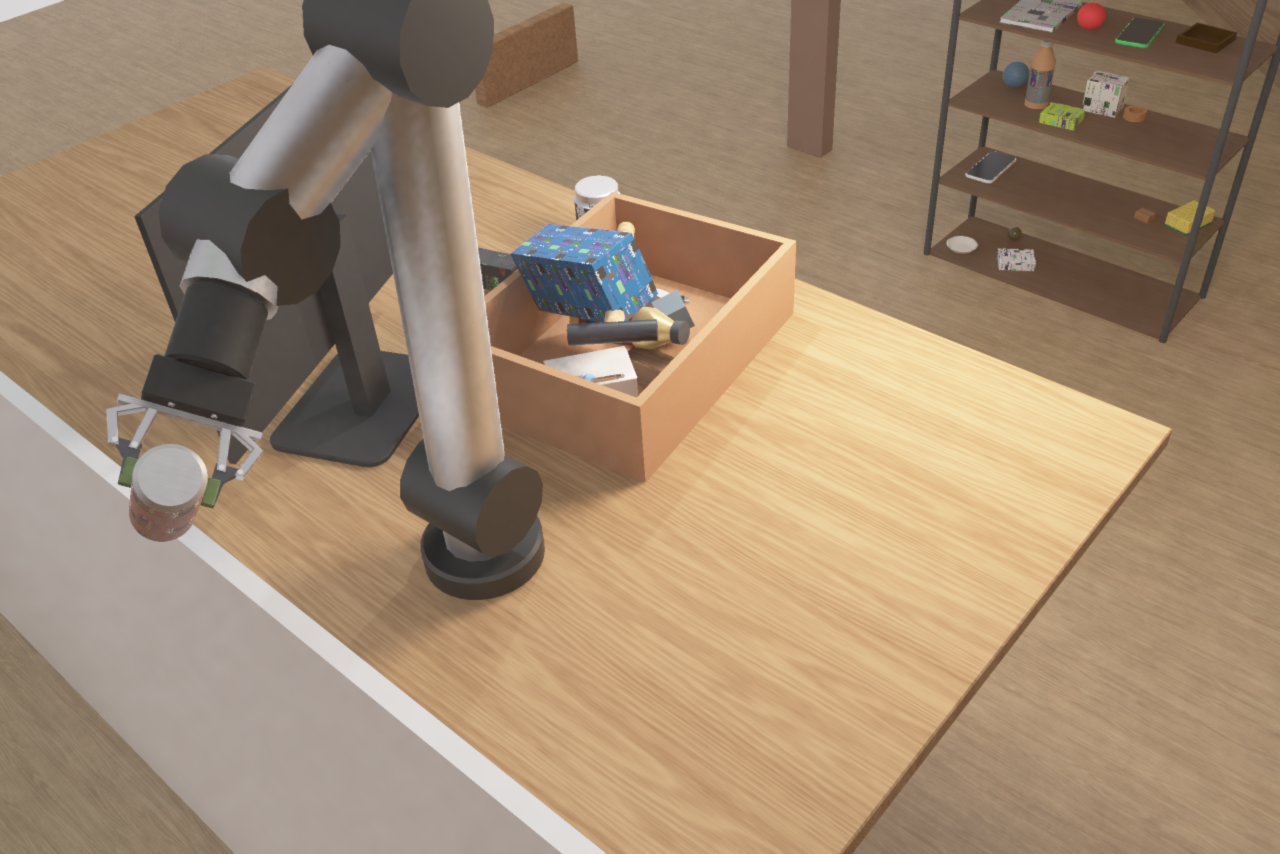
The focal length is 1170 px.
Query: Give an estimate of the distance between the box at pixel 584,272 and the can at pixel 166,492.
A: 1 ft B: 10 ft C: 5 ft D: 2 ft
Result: D
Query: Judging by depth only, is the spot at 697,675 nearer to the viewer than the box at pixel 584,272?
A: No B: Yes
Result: B
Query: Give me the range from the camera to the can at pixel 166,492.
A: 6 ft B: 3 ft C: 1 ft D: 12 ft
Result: B
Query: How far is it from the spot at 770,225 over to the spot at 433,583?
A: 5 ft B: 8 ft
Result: B
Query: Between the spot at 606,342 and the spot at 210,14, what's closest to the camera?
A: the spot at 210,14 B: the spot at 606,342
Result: B
